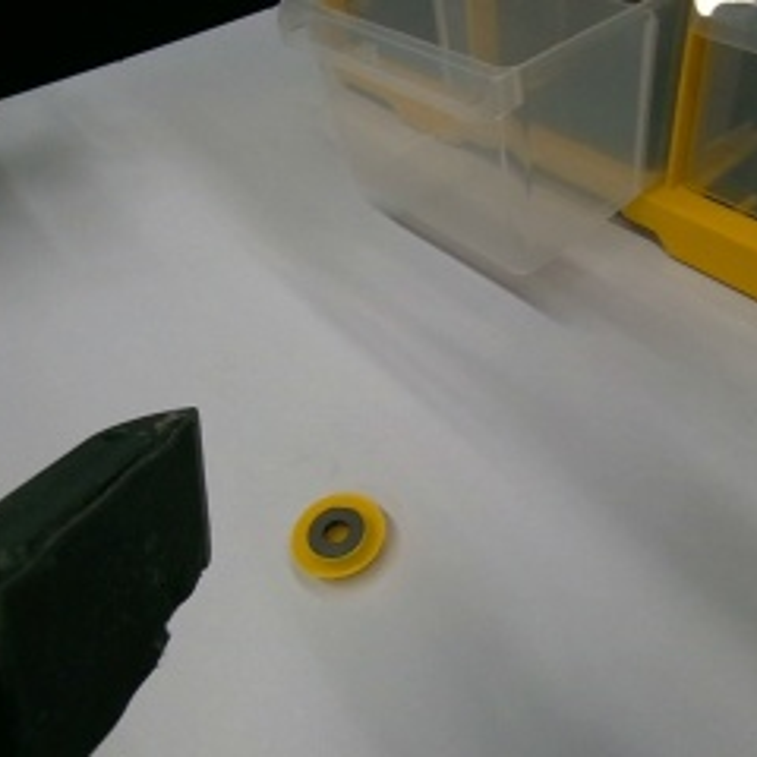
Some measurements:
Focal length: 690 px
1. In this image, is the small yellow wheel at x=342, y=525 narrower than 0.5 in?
no
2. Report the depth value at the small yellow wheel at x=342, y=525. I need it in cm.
Somewhere near 22.0 cm.
